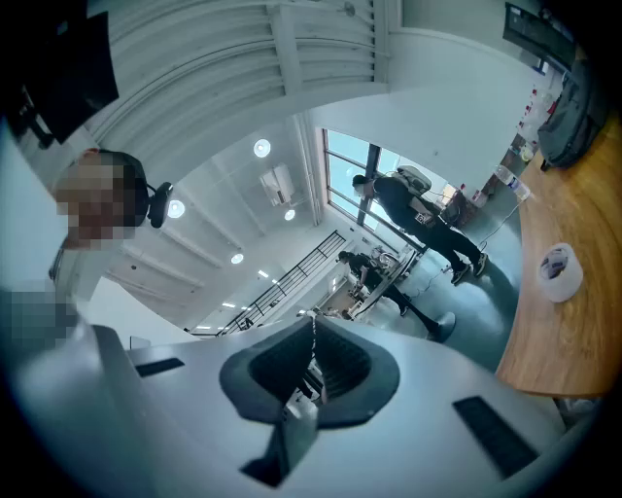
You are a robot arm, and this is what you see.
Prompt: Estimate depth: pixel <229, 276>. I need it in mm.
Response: 6654 millimetres

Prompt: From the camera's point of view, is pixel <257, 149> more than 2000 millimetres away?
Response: yep

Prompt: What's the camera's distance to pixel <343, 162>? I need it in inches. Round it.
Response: 180 inches

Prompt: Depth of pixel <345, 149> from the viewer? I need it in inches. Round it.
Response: 161 inches

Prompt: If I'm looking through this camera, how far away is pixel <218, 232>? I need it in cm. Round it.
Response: 544 centimetres

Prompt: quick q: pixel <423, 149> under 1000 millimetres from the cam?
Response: nope

